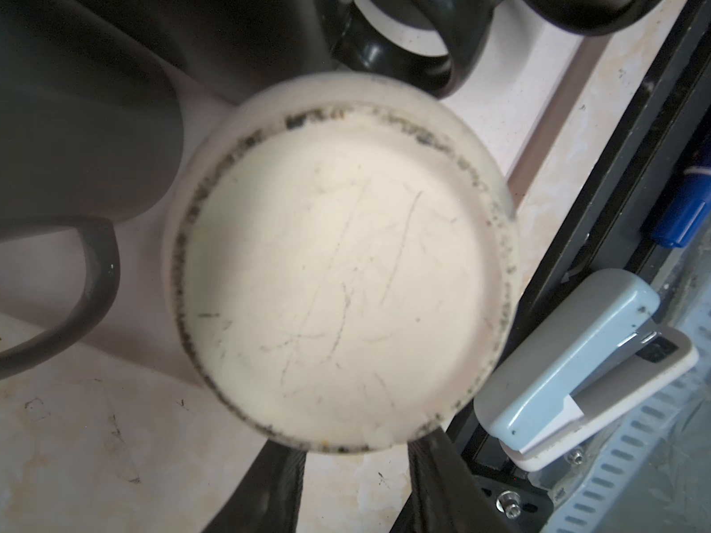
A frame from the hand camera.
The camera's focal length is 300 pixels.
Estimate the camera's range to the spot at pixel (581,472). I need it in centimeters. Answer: Roughly 19.9 centimeters.
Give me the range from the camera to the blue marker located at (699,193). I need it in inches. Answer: Roughly 5.7 inches.
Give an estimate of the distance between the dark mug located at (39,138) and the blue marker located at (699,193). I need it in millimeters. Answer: Roughly 257 millimeters.
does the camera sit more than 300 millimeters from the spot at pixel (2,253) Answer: Nope.
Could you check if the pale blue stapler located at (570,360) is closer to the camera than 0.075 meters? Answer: Nope.
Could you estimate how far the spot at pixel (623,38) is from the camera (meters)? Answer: Roughly 0.137 meters.
